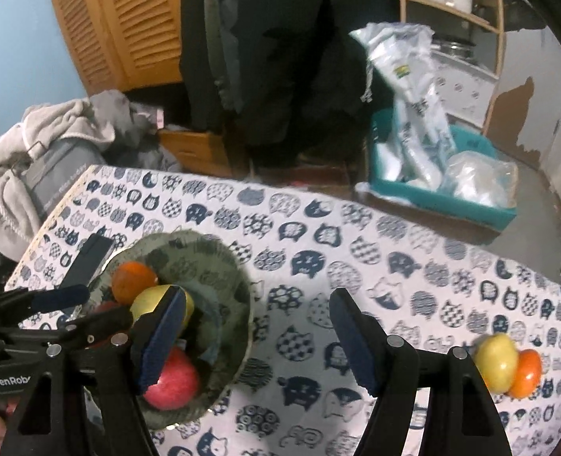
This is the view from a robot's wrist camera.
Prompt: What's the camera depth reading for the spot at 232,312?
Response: The depth is 264mm.

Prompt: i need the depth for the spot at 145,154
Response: It's 783mm away.

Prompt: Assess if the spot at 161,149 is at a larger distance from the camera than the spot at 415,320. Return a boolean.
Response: true

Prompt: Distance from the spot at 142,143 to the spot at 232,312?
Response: Best guess: 805mm.

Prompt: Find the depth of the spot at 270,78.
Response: Looks like 416mm.

